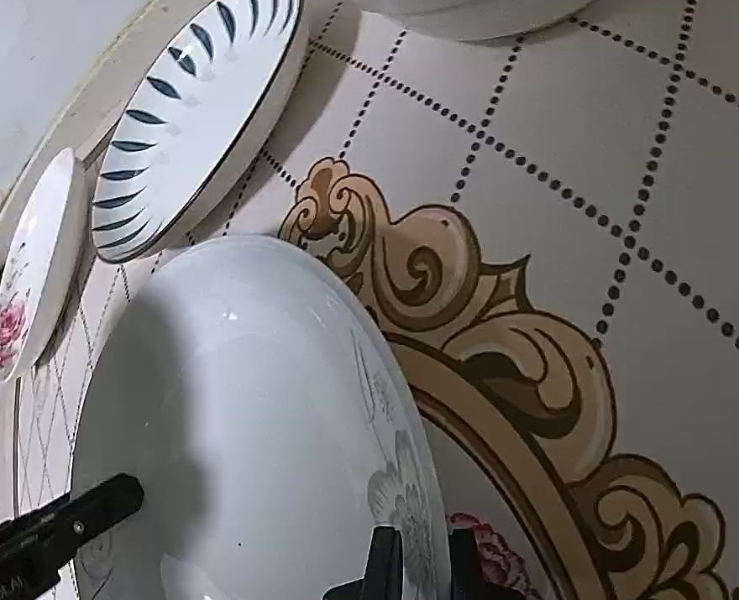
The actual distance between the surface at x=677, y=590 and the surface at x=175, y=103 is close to 361 mm.
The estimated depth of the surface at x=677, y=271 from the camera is 118 mm.
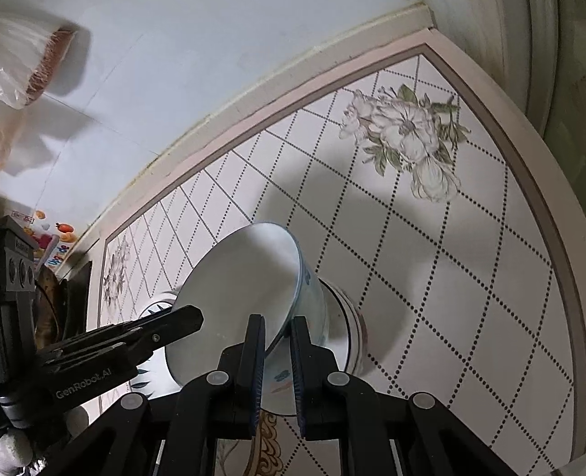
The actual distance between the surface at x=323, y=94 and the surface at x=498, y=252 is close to 302 mm.
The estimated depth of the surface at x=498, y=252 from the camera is 190 mm.
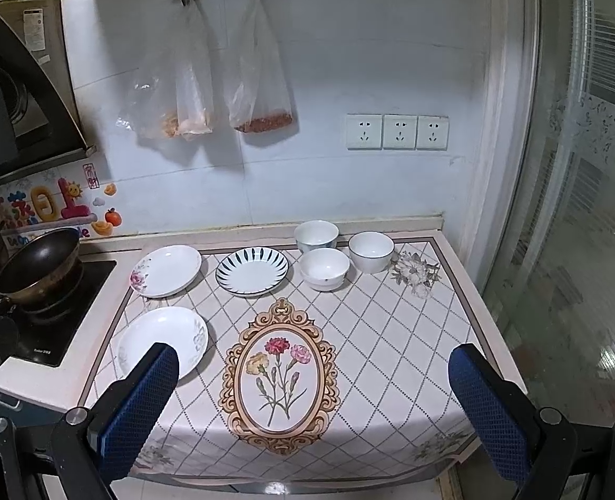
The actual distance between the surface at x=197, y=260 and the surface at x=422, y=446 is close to 697 mm.
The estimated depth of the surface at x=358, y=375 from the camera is 555 mm.
